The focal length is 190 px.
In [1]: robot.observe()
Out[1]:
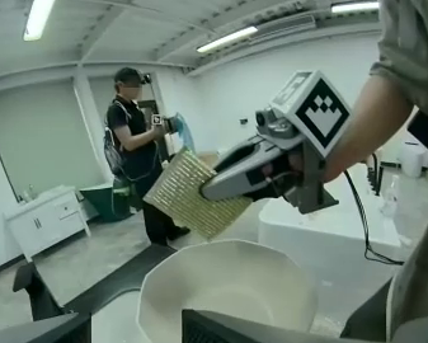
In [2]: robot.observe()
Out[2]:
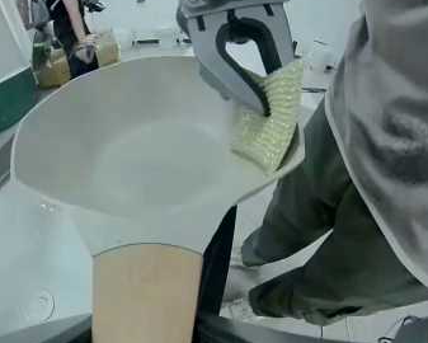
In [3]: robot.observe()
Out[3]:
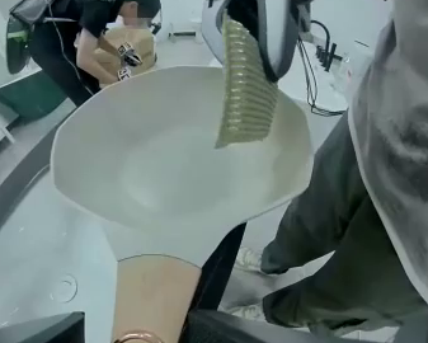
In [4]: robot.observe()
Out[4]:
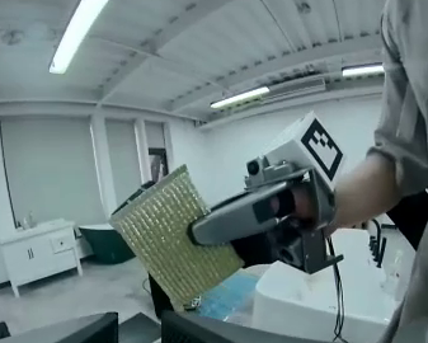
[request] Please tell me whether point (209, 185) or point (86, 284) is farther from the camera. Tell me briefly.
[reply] Probably point (209, 185).
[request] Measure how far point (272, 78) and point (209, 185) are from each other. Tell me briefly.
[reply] Straight line: 3.10 m.
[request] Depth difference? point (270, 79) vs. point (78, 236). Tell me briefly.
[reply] Approximately 1.70 m.
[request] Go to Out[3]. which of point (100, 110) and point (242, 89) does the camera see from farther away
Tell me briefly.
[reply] Point (100, 110), by depth.
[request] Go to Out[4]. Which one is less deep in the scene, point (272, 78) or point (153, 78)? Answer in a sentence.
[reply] Point (153, 78) sits closer.
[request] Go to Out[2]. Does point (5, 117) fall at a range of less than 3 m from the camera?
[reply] yep
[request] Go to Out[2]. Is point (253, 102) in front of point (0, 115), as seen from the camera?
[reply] yep
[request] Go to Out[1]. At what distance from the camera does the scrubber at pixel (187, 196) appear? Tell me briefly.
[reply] 0.25 m from the camera.
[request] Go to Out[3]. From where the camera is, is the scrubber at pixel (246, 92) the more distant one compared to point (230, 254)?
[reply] nope
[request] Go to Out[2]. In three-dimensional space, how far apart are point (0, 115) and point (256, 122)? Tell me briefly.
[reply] About 2.89 m, straight-line.
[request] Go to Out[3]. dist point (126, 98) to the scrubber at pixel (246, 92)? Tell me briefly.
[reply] About 0.24 m.
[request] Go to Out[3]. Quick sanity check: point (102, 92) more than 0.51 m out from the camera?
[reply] nope
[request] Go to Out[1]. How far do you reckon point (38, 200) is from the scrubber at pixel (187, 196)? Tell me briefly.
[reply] Estimated: 2.62 m.
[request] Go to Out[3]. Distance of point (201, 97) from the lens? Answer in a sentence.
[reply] Point (201, 97) sits about 0.33 m away.
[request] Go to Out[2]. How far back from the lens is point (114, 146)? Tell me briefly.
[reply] 0.27 m from the camera.
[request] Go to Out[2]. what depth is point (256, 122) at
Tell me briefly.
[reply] Close to 0.22 m.
